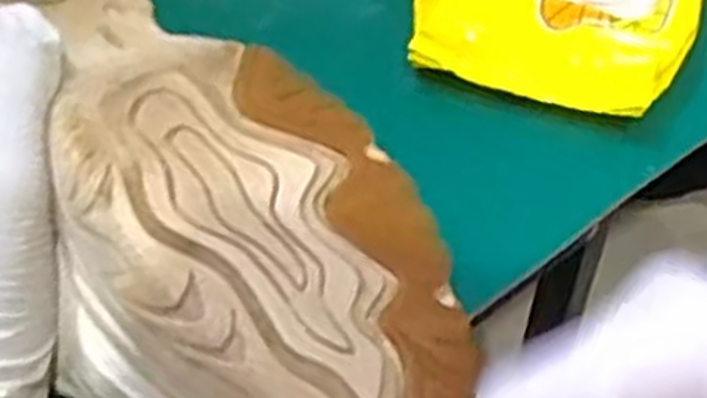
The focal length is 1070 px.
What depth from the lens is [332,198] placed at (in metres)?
0.296

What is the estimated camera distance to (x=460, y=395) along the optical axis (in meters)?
0.289

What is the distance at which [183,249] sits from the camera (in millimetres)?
255

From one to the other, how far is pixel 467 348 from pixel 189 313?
90 millimetres

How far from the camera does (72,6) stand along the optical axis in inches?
12.24

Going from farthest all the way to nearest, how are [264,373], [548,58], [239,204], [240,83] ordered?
[548,58], [240,83], [239,204], [264,373]

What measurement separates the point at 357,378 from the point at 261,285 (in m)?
0.033

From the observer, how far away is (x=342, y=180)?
302mm

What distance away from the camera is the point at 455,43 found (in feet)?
1.339

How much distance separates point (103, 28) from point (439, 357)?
0.136 m

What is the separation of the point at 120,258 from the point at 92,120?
41mm

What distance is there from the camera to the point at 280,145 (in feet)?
0.983

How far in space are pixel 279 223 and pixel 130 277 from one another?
4.3 cm

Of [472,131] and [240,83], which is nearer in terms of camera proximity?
[240,83]

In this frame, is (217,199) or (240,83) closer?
(217,199)

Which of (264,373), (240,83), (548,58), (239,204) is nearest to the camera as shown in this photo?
(264,373)

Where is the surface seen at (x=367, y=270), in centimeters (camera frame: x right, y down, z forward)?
(0.4, 1.9, 28.7)

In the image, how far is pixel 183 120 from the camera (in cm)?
28.7

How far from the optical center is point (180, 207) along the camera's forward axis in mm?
262

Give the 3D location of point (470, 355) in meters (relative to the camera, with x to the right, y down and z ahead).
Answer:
(0.033, 0.044, 0.300)

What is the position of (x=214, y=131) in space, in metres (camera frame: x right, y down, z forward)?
(-0.037, -0.018, 0.289)

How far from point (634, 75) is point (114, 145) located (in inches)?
8.46

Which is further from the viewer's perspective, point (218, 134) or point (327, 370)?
point (218, 134)
